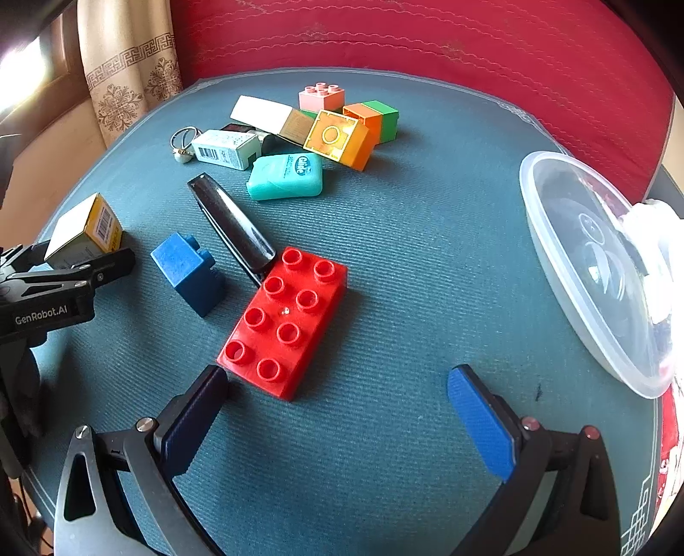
### How far away does the spot at pixel <248, 240> sit from the point where this was shot in mm?
117

### Let me know how far beyond the spot at pixel <305, 173> the spot at pixel <477, 176> sits along the viewing direction. I need it in mm.
30

### Report the point-to-point distance between the spot at pixel <278, 466> and the spot at pixel <251, 409>. I need it in mm.
28

### Quick one: depth of the spot at pixel <197, 330> in mm?
120

